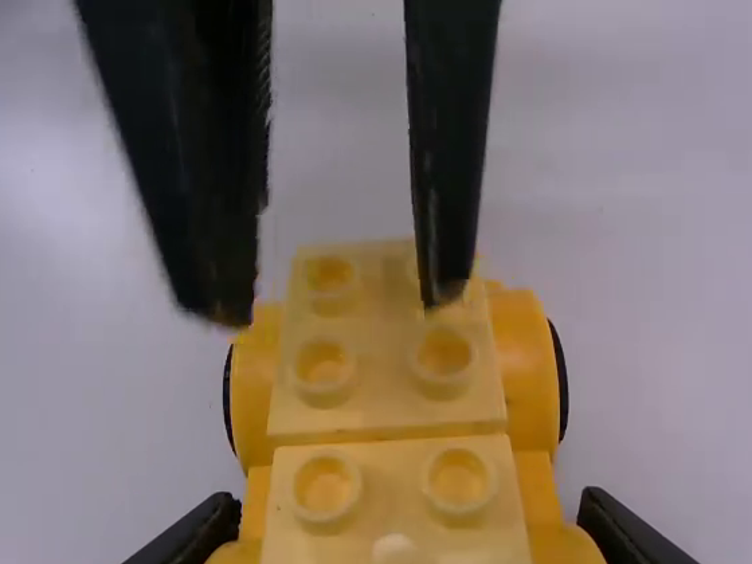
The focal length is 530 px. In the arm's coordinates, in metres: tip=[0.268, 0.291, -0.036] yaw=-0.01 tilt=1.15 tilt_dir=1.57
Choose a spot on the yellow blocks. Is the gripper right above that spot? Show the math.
Yellow blocks: at (392, 498)
Spot straight below the gripper: (409, 521)
Error right in the image ≈ -0.001 m
Error up in the image ≈ -0.008 m, after correcting for the viewing angle (in raw pixels, the point is above the landing spot)
Image right, in the arm's axes = (cos(yaw), sin(yaw)) = (cos(-0.01), sin(-0.01)) = (1.000, -0.010)
Image up, in the arm's axes = (-sin(yaw), cos(yaw)) = (0.010, 1.000)
Move = error right * image right + error up * image up = -0.001 * (1.000, -0.010) + (-0.008) * (0.010, 1.000) = (-0.001, -0.008) m
Goal = tip + move = (0.268, 0.291) + (-0.001, -0.008) = (0.267, 0.283) m
Length of the move = sqrt((-0.001)^2 + (-0.008)^2) = 0.008 m
Lined up (within 0.02 m)? 0.008 < 0.02, so yes
